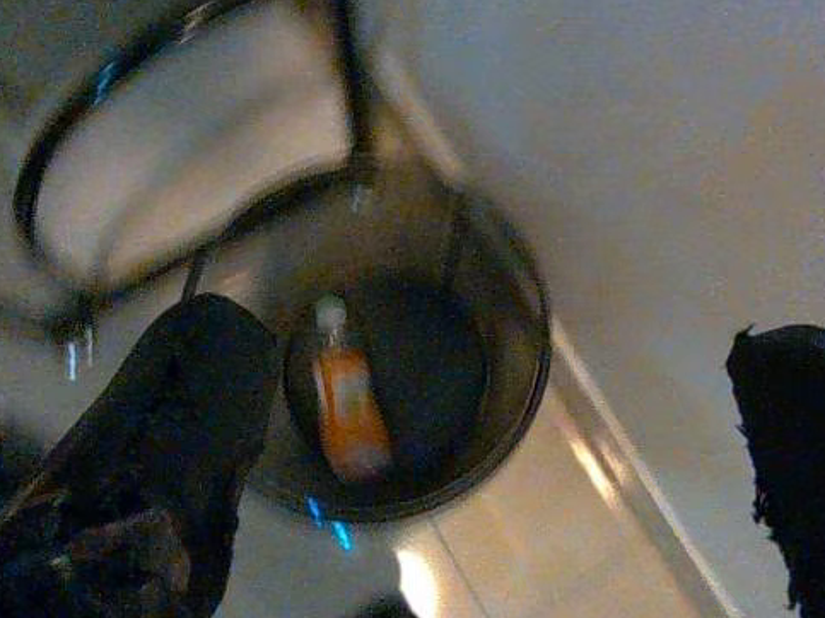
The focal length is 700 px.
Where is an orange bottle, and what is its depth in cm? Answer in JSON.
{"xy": [354, 434], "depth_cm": 63.2}
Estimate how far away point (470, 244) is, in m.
0.633
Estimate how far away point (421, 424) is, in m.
0.656
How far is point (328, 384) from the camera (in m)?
0.645
